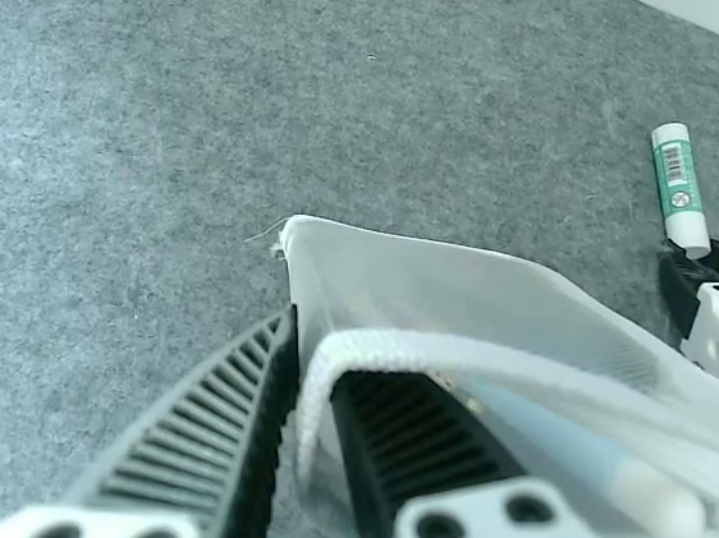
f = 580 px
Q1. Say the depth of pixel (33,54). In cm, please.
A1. That's 35 centimeters.

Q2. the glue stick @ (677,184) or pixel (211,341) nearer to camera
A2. It's pixel (211,341).

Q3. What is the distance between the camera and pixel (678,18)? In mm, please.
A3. Pixel (678,18) sits about 461 millimeters away.

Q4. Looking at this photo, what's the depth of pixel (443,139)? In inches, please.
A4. Approximately 15 inches.

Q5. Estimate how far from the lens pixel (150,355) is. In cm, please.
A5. It's roughly 29 centimeters from the lens.

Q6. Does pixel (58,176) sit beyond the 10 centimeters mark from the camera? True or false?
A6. True

